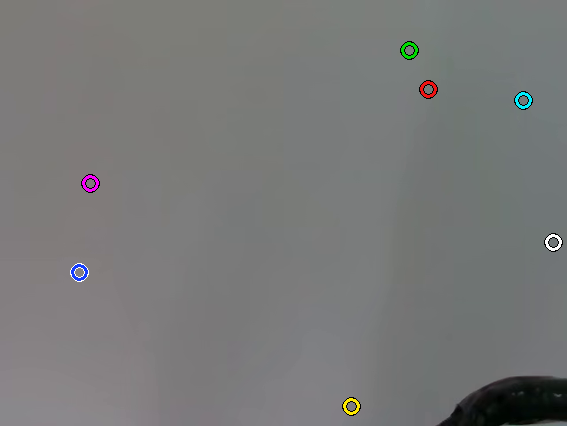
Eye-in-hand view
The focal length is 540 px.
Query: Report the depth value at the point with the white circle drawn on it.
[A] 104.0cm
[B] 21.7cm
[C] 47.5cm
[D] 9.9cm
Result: [C] 47.5cm
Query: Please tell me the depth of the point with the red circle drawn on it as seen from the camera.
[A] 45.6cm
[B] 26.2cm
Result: [A] 45.6cm
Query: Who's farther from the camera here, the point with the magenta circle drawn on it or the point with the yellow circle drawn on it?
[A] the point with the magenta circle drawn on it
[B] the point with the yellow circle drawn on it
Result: [B] the point with the yellow circle drawn on it
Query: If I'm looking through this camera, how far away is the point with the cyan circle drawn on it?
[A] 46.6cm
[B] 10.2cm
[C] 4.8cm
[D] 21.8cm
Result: [A] 46.6cm
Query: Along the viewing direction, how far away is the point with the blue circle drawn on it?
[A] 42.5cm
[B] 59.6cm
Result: [A] 42.5cm
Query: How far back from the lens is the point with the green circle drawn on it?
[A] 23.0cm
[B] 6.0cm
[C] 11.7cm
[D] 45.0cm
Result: [D] 45.0cm
